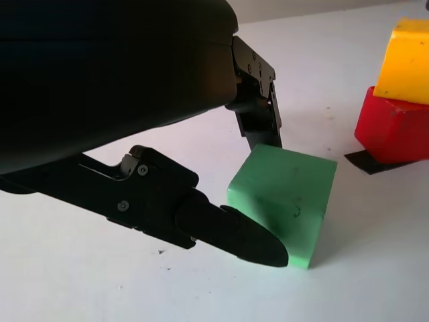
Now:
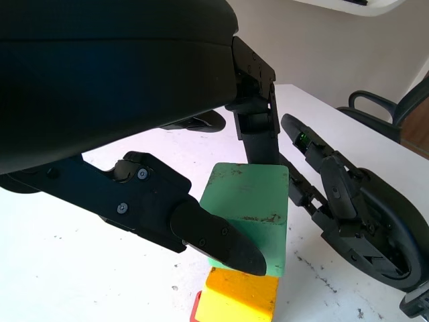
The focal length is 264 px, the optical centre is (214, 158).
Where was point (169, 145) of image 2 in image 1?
[292, 44]
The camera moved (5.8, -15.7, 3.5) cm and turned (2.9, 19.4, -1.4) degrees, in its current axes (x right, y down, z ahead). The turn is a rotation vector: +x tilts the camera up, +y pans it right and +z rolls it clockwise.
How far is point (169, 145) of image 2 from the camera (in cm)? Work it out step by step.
Same point in image 1: (292, 44)
Lens distortion: small
With the camera's turn undone = (292, 44) rotated by (-2.9, -19.4, 1.4) degrees = (202, 65)
Disparity in y = 65 - 145 = -80 px
Pixels from centre = 65 - 158 = -93 px
Depth = (focal length * move down - pixels from centre * move ahead) / disparity = (264 * (-15.7) - (-93) * 3.5) / (-80) = (-4144.8 - (-325.5)) / (-80) = -3819.3 / (-80) = 47.7 cm
